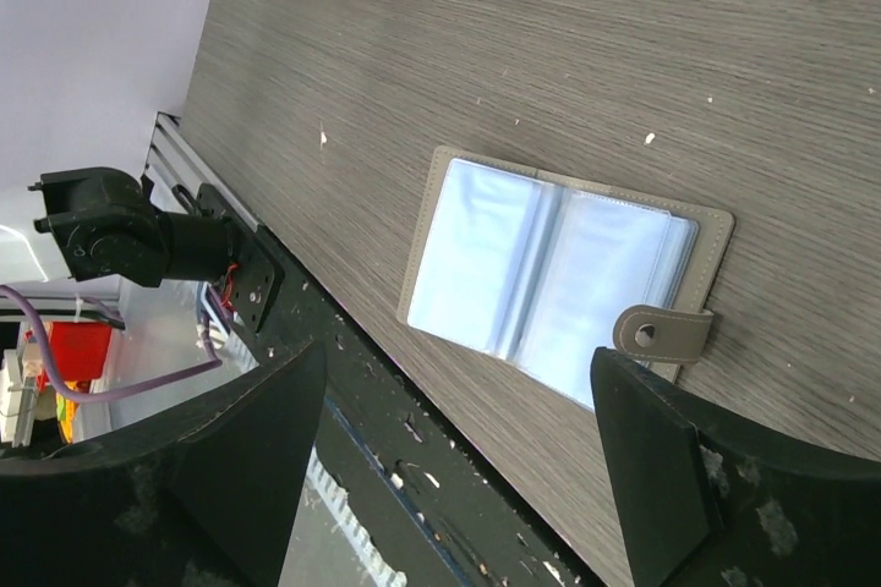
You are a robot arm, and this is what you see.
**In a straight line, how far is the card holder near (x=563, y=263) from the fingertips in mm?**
124

